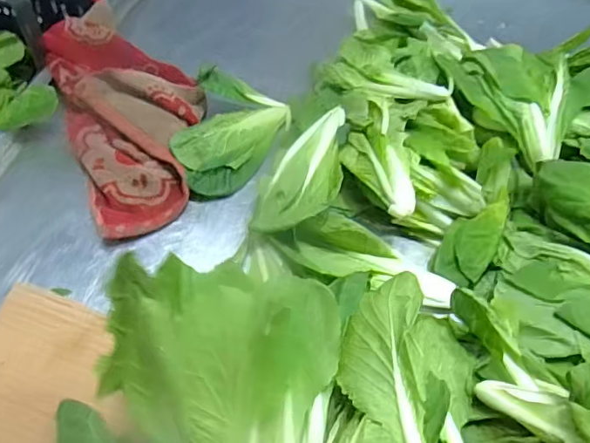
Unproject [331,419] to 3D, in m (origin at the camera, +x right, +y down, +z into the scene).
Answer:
(0.028, 0.151, 0.406)

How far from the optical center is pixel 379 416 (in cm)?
40.0

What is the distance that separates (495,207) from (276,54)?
371mm

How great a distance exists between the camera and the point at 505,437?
42.8 centimetres

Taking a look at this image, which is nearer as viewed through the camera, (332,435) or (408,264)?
(332,435)

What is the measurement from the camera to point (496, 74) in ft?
1.919

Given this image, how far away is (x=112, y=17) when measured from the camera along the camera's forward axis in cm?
69.9

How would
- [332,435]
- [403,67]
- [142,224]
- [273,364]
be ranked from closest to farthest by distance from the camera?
[273,364]
[332,435]
[142,224]
[403,67]

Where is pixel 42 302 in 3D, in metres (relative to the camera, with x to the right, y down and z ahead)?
(-0.227, 0.073, 0.476)

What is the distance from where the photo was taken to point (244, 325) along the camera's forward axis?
31.1 cm

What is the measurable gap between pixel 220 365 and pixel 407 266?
0.285 m

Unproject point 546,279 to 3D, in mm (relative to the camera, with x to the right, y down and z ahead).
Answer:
(240, 55, 507)

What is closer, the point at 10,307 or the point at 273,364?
the point at 273,364

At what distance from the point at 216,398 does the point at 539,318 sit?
1.029ft

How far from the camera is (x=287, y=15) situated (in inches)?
30.95

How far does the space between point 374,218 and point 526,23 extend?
45.0 cm

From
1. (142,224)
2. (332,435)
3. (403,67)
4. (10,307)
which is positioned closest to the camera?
(332,435)

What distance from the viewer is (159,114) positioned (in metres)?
0.582

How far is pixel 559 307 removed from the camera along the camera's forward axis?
47.5 centimetres

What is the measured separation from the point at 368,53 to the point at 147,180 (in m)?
0.294

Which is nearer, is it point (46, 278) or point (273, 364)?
point (273, 364)

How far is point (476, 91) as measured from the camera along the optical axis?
1.955 feet

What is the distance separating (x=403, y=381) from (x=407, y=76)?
1.137 ft
